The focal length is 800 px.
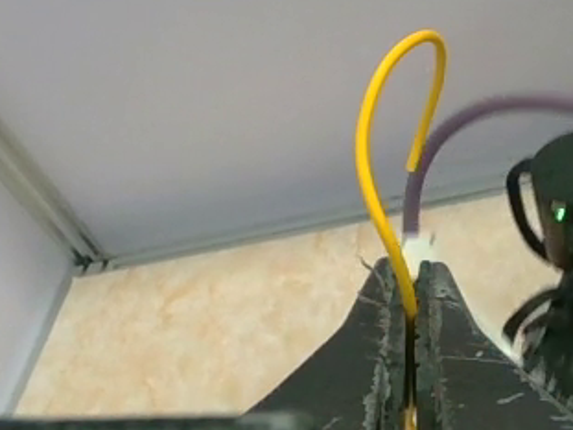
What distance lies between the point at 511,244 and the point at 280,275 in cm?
25.9

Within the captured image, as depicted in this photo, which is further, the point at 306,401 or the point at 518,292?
the point at 518,292

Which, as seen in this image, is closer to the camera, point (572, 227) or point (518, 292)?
point (572, 227)

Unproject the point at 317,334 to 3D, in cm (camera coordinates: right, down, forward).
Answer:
(3.5, 12.0, 81.3)

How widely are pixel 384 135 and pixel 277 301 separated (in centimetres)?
22.1

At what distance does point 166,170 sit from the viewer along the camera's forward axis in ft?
3.277

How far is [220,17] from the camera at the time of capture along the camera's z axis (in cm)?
83.2

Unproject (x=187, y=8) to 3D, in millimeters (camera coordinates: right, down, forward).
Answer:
(-98, -212, 832)

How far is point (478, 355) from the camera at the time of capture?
9.7 centimetres

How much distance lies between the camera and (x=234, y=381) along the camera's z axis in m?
0.818

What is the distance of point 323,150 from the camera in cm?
93.5

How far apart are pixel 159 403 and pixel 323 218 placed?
0.883ft

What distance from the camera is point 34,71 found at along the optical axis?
3.033ft

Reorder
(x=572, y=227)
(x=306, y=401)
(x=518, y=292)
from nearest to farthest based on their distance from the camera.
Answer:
(x=306, y=401), (x=572, y=227), (x=518, y=292)

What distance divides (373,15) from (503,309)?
320 mm

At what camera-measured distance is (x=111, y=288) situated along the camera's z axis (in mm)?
1005

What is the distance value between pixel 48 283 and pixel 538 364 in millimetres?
810

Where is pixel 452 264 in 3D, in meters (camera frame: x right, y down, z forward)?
(0.171, 0.051, 0.801)

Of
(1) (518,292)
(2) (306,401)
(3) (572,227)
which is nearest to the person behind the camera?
(2) (306,401)

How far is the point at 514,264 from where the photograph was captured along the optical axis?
766 millimetres

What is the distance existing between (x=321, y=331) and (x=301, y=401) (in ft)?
2.418

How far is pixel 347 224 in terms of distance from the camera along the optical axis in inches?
35.93
